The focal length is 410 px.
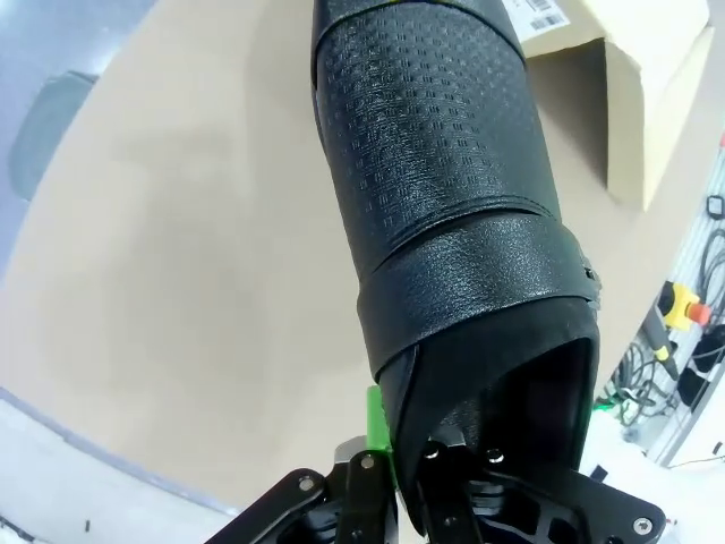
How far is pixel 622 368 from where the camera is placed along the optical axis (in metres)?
0.588

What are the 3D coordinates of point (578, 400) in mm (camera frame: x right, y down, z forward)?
(58, 29, 101)

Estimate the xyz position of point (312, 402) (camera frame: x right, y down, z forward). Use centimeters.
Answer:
(-4.9, 9.1, 33.5)

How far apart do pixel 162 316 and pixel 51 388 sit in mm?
126

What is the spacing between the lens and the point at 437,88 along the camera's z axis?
9.6 centimetres

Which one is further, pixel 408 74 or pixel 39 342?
pixel 39 342

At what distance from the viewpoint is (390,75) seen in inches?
3.86

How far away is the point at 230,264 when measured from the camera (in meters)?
0.279

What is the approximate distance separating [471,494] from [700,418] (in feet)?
3.690

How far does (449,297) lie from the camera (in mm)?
89

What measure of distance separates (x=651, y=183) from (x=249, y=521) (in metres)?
0.436

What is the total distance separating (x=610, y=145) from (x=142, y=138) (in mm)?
360

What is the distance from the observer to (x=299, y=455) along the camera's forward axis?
1.145 ft

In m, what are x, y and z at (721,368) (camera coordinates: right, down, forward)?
(0.913, 0.194, 0.774)

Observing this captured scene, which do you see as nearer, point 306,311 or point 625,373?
point 306,311

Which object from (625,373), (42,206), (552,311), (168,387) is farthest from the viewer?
(625,373)

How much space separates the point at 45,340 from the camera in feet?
0.811

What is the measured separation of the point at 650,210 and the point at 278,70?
417 mm

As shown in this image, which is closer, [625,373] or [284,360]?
[284,360]

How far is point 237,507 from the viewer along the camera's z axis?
348 mm

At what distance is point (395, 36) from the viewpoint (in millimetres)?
97

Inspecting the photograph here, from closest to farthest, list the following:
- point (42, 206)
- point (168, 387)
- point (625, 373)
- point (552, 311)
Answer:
point (552, 311), point (42, 206), point (168, 387), point (625, 373)

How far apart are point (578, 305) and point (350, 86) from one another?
8.3cm
